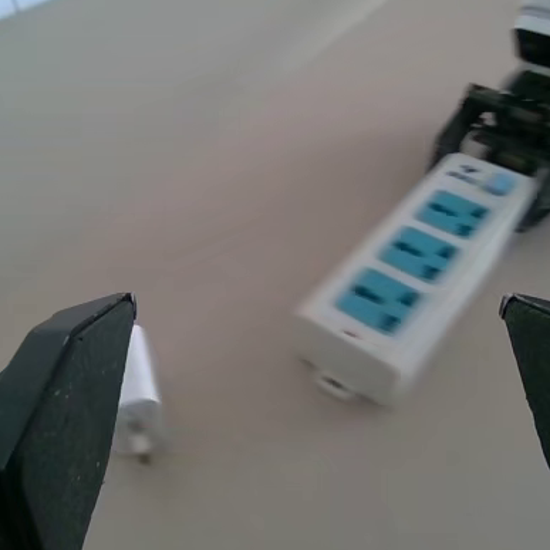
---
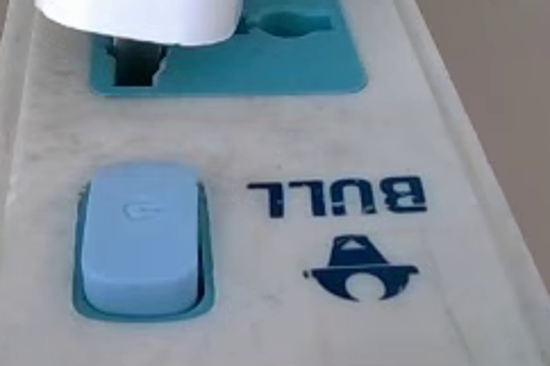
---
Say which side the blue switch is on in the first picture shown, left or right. right
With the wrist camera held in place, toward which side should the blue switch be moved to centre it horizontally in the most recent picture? right
